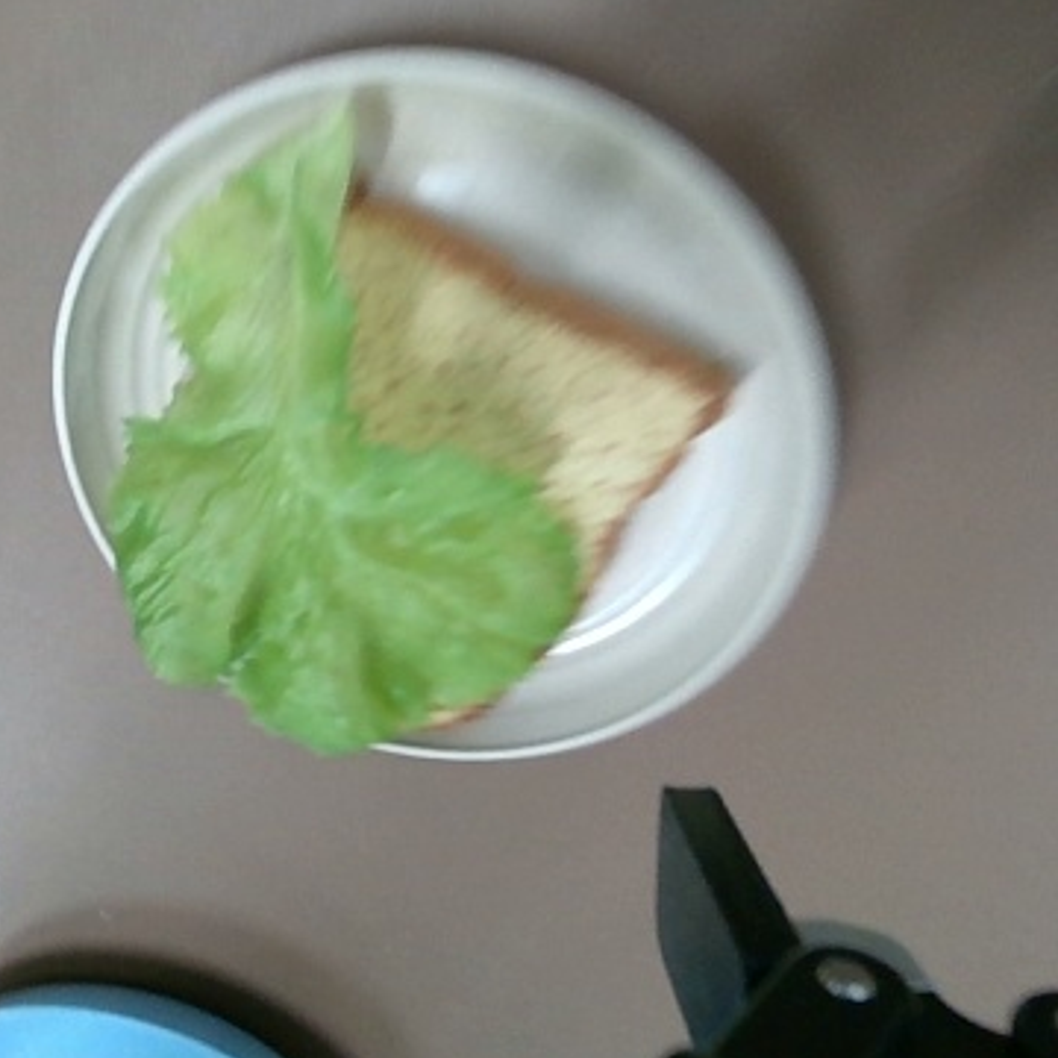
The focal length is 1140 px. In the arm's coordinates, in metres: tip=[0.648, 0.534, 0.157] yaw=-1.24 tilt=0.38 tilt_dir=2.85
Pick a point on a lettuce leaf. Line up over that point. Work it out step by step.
Lettuce leaf: at (362, 586)
Where the gripper would land: (485, 416)
Gap right in the image ≈ -0.029 m
Gap up in the image ≈ -0.043 m
Image right, in the arm's axes = (cos(yaw), sin(yaw)) = (cos(-1.24), sin(-1.24)) = (0.325, -0.946)
Image up, in the arm's axes = (-sin(yaw), cos(yaw)) = (0.946, 0.325)
Move = gap right × image right + gap up × image up = -0.029 × (0.325, -0.946) + (-0.043) × (0.946, 0.325) = (-0.050, 0.013) m
Goal = tip + move = (0.648, 0.534) + (-0.050, 0.013) = (0.598, 0.547) m
Distance to move = √((-0.050)² + 0.013²) = 0.052 m
Lined up before the move (within 0.02 m)? 0.052 ≥ 0.02, so no
